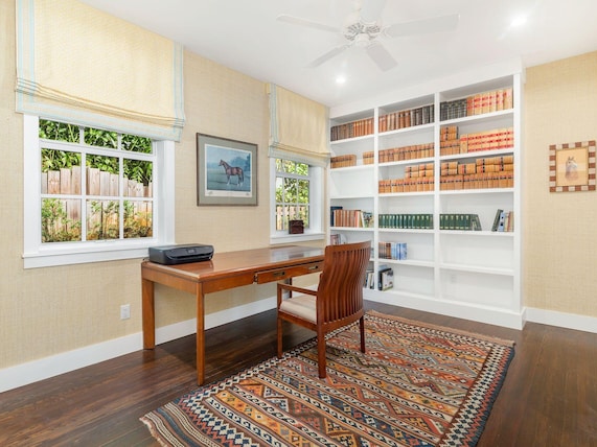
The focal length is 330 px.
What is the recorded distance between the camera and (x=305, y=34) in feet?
8.97

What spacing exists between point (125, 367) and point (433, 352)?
7.65ft

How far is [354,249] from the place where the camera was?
7.64ft

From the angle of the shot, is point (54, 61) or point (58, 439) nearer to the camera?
point (58, 439)

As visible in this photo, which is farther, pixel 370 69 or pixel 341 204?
pixel 341 204

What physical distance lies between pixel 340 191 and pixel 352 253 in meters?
2.64

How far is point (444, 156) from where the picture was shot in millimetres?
3625

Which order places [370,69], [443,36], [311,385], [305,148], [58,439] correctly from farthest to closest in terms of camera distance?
[305,148], [370,69], [443,36], [311,385], [58,439]

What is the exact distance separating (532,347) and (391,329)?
45.3 inches

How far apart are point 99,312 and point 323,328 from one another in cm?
171

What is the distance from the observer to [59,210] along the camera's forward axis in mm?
2522

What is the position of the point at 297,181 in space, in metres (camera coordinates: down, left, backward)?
(-0.58, 0.01, -4.51)

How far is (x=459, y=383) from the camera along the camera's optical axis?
210 centimetres

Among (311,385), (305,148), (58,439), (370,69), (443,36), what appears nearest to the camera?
(58,439)

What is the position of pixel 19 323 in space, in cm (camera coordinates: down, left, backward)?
(65, 181, -221)

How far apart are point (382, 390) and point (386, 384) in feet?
0.25

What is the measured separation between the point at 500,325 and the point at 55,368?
3.79 metres

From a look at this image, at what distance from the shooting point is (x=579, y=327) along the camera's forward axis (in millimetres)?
3083

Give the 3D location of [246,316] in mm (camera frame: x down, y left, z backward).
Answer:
(1006, 558, -3572)

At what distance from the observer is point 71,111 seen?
2.36m

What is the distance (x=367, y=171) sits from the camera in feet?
15.2

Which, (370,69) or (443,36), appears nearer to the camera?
(443,36)

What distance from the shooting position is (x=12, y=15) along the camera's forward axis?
2.16 metres
